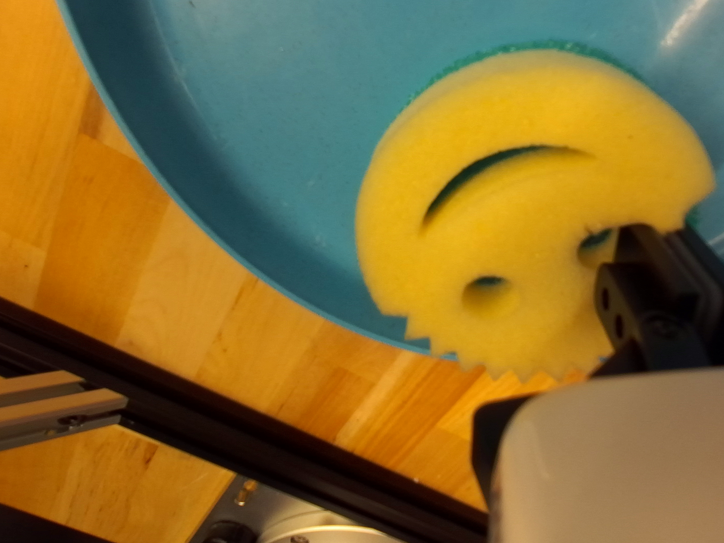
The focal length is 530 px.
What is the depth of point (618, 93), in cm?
12.5
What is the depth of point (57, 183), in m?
0.193
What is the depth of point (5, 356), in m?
0.211
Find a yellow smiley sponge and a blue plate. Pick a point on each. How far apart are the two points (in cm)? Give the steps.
Yellow smiley sponge: at (537, 153), depth: about 14.0 cm
Blue plate: at (256, 87), depth: about 16.8 cm
Gap across the image: about 8.8 cm
Depth gap = 16.8 - 14.0 = 2.8 cm
Straight-line distance = sqrt(gap across the image^2 + depth gap^2) = sqrt(8.8^2 + 2.8^2) = 9.2 cm
